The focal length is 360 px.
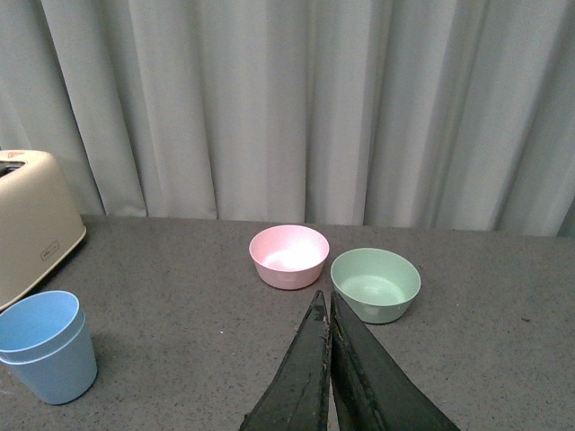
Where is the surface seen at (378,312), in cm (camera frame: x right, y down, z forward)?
(11.2, 11.5, 44.2)

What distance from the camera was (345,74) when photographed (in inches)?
21.92

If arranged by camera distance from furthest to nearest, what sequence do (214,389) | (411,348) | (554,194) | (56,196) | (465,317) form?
(554,194)
(56,196)
(465,317)
(411,348)
(214,389)

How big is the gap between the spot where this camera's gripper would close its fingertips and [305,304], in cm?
40.7

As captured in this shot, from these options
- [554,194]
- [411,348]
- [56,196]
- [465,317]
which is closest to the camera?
[411,348]

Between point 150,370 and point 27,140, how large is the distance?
48.4 centimetres

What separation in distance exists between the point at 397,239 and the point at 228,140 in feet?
1.143

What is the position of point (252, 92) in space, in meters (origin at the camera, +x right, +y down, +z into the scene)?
(-0.058, -0.203, 0.571)

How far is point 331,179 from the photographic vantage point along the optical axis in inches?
25.83

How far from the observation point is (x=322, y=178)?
66.7 centimetres

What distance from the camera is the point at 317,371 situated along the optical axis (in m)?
0.069

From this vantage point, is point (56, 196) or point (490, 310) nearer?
point (490, 310)

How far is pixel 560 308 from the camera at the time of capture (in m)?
0.489

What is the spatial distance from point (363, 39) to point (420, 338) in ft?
1.386

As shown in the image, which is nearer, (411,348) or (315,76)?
(411,348)

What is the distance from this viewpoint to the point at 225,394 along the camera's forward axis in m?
0.380

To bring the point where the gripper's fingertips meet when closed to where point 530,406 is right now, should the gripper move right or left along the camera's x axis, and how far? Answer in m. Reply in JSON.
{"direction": "right", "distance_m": 0.244}

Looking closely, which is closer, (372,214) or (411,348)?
(411,348)

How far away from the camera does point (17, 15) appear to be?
0.517 m

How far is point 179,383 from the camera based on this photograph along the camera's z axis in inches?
15.42

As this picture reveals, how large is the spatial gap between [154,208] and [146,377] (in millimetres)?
389

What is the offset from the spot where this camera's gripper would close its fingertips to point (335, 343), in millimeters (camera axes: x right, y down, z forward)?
(3, 6, -20)

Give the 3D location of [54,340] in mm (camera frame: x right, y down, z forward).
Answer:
(-217, 112, 329)

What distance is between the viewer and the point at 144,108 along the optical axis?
1.976ft

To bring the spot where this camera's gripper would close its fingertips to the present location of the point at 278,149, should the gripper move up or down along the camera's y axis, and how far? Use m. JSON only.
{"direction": "up", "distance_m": 0.143}

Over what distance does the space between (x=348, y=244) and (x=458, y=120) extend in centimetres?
29.0

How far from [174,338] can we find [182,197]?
0.309 m
